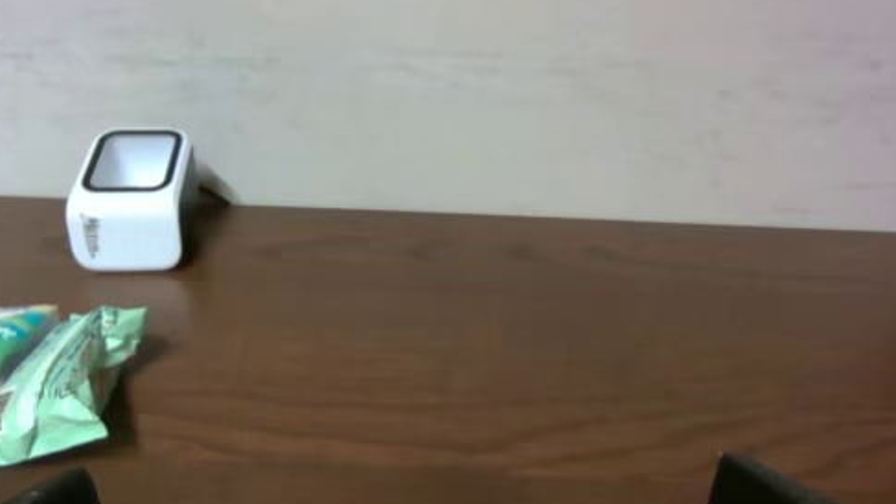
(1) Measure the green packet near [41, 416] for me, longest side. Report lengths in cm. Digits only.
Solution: 10.2
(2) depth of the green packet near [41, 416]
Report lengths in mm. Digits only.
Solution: 298
